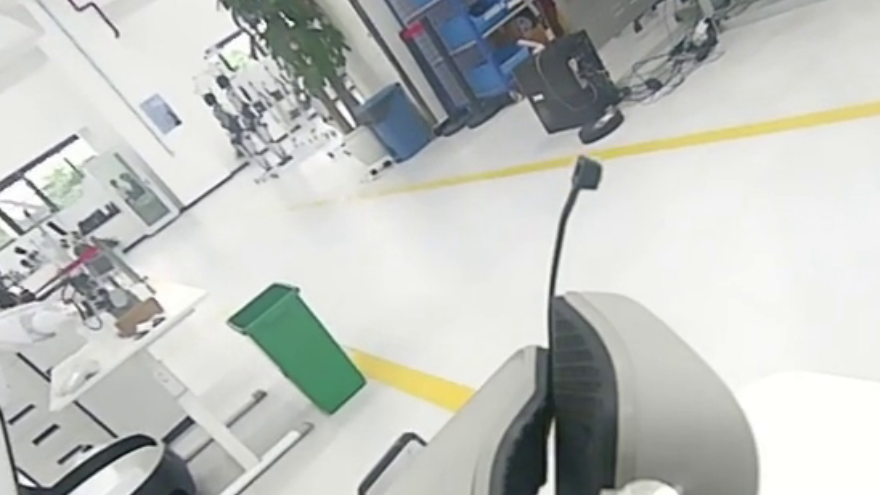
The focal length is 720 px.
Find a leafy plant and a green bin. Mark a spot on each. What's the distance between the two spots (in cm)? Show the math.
Leafy plant: at (281, 21), depth ≈ 507.5 cm
Green bin: at (273, 322), depth ≈ 249.8 cm
Difference across the image ≈ 239.7 cm
Depth difference = 507.5 - 249.8 = 257.7 cm
Distance = √(difference across the image² + depth difference²) = √(239.7² + 257.7²) = 351.9 cm
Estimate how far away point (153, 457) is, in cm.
256.2
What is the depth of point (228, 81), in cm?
621.2
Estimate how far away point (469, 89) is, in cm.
498.4
